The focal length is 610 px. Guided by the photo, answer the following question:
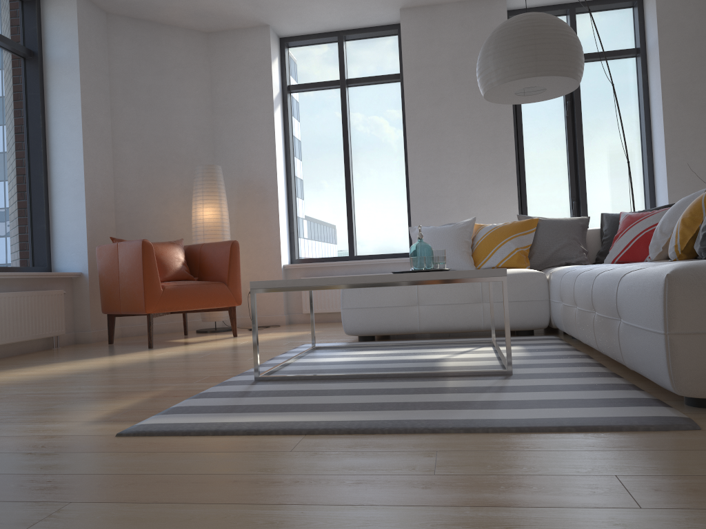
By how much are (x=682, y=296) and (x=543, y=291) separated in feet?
7.07

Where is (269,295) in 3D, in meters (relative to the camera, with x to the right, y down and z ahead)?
(-0.83, 0.30, 6.07)

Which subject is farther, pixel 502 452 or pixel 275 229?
pixel 275 229

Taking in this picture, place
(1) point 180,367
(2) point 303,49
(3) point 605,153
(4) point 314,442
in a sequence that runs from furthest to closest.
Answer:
1. (2) point 303,49
2. (3) point 605,153
3. (1) point 180,367
4. (4) point 314,442

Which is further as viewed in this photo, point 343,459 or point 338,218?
point 338,218

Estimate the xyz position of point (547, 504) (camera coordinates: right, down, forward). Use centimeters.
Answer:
(36, 45, 114)

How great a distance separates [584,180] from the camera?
5910mm

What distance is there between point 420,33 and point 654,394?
4.66 metres

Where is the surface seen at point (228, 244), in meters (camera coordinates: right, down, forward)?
(-1.01, -0.17, 4.99)

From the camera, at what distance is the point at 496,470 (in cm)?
134

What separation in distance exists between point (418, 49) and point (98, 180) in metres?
3.19

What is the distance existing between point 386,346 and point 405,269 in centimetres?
243

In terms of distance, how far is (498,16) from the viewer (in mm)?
5731

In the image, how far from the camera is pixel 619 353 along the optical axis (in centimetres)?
226

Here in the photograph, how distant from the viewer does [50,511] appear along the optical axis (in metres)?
1.24

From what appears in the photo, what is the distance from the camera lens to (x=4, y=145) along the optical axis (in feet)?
16.1

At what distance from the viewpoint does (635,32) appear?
596 cm

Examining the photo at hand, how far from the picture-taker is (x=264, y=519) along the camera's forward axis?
1134mm

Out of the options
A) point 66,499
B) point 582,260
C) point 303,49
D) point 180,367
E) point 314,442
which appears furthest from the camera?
point 303,49

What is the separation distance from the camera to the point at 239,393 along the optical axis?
7.76ft

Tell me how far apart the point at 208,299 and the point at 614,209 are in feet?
13.0

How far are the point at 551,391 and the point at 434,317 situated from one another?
1.88 meters

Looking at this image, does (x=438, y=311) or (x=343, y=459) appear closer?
(x=343, y=459)
